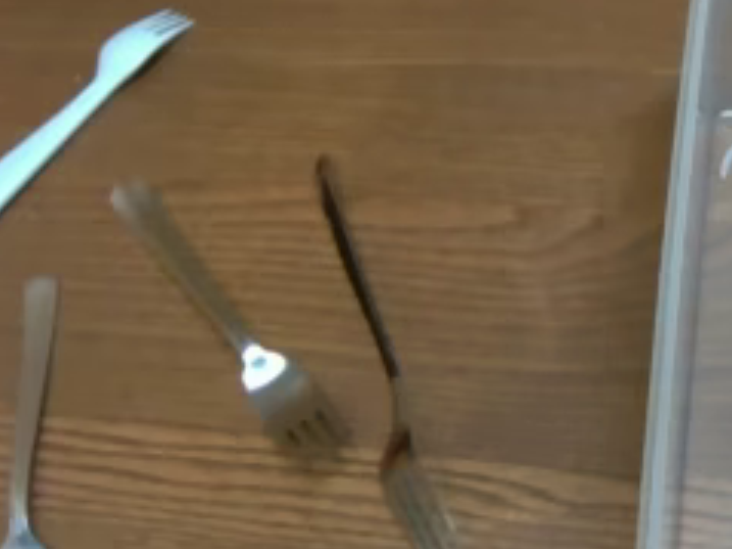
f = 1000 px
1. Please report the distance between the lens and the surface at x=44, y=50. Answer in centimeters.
56.2 cm
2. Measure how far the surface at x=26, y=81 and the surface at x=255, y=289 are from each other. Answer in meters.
0.188 m
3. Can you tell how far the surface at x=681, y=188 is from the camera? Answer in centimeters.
31.1 cm
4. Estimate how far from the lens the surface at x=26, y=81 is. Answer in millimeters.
551 mm
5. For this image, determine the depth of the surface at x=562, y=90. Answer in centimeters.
47.8 cm
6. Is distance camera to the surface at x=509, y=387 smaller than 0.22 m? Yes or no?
No
